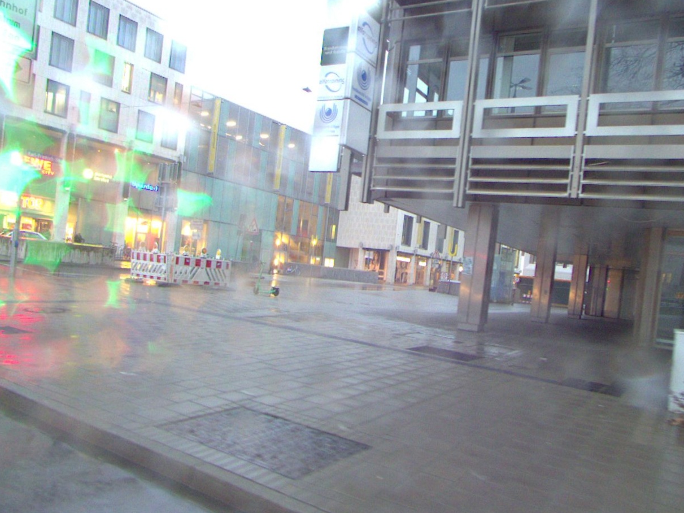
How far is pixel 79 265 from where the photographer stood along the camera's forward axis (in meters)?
25.6

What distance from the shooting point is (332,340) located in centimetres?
1016

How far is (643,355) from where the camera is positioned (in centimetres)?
1194

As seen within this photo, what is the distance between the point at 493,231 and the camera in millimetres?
13717

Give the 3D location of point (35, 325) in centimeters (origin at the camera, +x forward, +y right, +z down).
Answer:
(905, -474, 104)

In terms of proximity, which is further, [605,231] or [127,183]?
[127,183]

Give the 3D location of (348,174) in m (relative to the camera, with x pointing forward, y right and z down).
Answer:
(16.20, 0.23, -2.25)

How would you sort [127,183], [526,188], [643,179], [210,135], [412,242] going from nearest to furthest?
[643,179] → [526,188] → [127,183] → [210,135] → [412,242]

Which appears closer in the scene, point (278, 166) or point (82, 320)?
point (82, 320)

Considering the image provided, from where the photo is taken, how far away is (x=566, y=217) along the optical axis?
1418 cm

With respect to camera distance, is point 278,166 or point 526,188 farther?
point 278,166

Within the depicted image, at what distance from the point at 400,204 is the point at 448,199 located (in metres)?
2.29

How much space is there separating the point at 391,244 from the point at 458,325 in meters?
59.7

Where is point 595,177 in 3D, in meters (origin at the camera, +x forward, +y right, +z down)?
(11.91, 5.58, -1.68)

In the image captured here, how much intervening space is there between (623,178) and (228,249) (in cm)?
1356

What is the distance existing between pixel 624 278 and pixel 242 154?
149 ft

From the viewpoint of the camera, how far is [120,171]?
50.7 metres

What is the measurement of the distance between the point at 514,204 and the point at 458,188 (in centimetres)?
159

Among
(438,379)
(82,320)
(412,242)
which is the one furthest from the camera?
(412,242)

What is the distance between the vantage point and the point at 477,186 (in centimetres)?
1341

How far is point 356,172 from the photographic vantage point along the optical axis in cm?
1614

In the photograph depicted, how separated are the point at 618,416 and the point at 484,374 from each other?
2.16 m

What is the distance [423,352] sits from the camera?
32.1ft
